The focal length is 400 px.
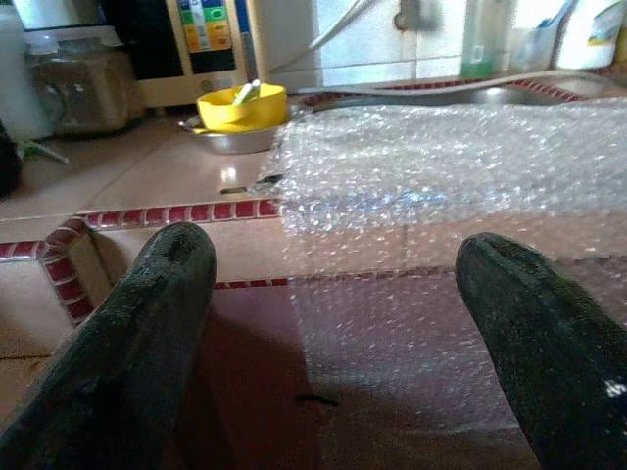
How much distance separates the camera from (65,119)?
0.577m

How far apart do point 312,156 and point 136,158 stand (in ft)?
0.840

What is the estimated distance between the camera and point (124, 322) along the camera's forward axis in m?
0.063

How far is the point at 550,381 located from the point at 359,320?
0.318m

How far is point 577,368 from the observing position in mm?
62

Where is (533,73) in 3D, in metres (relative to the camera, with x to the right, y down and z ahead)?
(0.396, -0.292, 0.718)

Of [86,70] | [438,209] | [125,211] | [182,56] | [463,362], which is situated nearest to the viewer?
[438,209]

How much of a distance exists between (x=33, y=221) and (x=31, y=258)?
62 mm

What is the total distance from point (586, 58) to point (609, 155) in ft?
1.820

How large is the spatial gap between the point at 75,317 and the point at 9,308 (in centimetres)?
5.3

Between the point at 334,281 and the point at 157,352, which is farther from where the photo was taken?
the point at 334,281

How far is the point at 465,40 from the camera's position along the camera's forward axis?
74.8 cm

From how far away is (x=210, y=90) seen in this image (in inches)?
26.07

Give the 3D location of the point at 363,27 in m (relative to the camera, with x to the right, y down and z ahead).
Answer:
(0.093, -0.403, 0.771)

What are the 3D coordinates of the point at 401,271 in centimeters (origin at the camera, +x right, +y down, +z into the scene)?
(7.3, 3.2, 34.3)

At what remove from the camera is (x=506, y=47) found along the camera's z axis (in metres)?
0.790

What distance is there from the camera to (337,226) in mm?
317

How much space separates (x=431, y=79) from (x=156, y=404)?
845mm

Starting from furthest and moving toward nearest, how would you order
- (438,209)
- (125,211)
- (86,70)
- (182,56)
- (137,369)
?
1. (182,56)
2. (86,70)
3. (125,211)
4. (438,209)
5. (137,369)

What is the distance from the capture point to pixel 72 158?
0.515 metres

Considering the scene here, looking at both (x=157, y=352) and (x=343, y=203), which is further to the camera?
(x=343, y=203)

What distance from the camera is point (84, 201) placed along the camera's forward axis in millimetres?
383

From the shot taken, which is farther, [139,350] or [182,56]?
[182,56]
